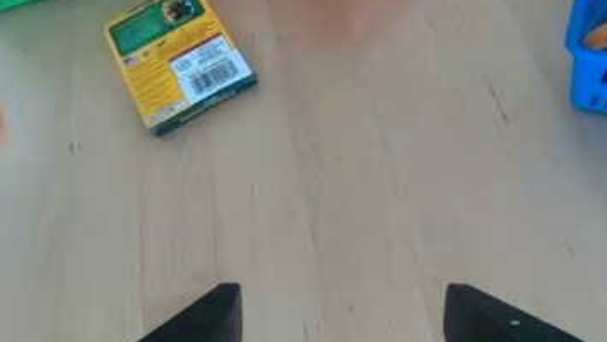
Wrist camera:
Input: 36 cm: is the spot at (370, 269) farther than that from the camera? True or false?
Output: false
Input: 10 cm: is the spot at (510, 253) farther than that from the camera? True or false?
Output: true
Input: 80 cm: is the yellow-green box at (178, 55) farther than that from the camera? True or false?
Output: false
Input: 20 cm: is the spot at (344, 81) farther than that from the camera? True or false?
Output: true
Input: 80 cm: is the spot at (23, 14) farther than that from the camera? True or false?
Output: false
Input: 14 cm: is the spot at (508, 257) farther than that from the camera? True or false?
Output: true
